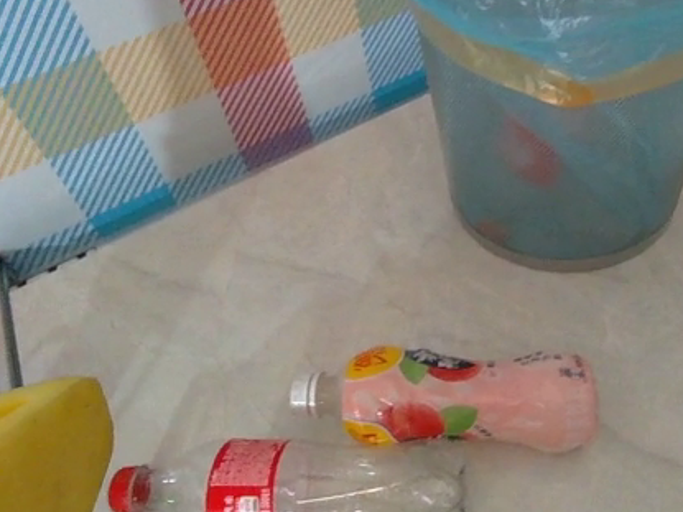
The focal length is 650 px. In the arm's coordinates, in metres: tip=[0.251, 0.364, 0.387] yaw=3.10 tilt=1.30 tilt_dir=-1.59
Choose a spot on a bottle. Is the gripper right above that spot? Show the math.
Bottle: pixel (397, 395)
Spot straight below the gripper: below the image
Error right in the image ≈ -0.043 m
Error up in the image ≈ 0.170 m
Image right, in the arm's axes = (cos(yaw), sin(yaw)) = (cos(3.10), sin(3.10)) = (-0.999, 0.042)
Image up, in the arm's axes = (-sin(yaw), cos(yaw)) = (-0.042, -0.999)
Move = error right × image right + error up × image up = -0.043 × (-0.999, 0.042) + 0.170 × (-0.042, -0.999) = (0.036, -0.172) m
New position = tip + move = (0.251, 0.364) + (0.036, -0.172) = (0.287, 0.192) m
Distance to move = √(0.036² + (-0.172)²) = 0.176 m
Lined up (within 0.02 m)? 0.176 ≥ 0.02, so no
